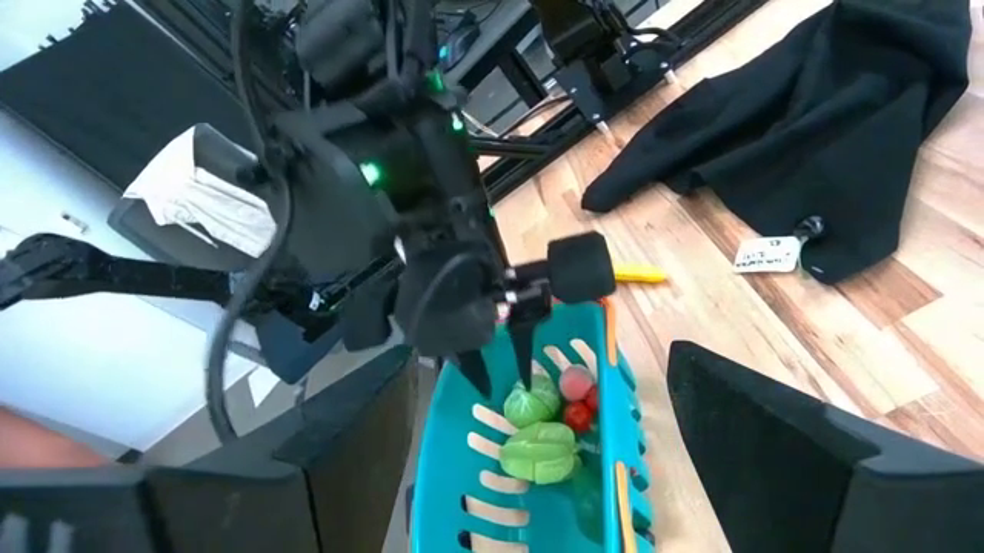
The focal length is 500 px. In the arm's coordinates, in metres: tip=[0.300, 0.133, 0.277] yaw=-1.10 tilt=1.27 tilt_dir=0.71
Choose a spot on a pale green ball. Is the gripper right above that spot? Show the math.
Pale green ball: at (531, 404)
Where the gripper would land: below the picture
Offset right in the picture ≈ -0.163 m
Offset up in the picture ≈ 0.177 m
Picture right, in the arm's axes = (cos(yaw), sin(yaw)) = (cos(-1.10), sin(-1.10)) = (0.454, -0.891)
Picture up, in the arm's axes = (-sin(yaw), cos(yaw)) = (0.891, 0.454)
Move = offset right · picture right + offset up · picture up = -0.163 · (0.454, -0.891) + 0.177 · (0.891, 0.454) = (0.084, 0.226) m
New position = tip + move = (0.300, 0.133) + (0.084, 0.226) = (0.384, 0.359) m
Length of the move = √(0.084² + 0.226²) = 0.241 m
Lined up (within 0.02 m)? 0.241 ≥ 0.02, so no
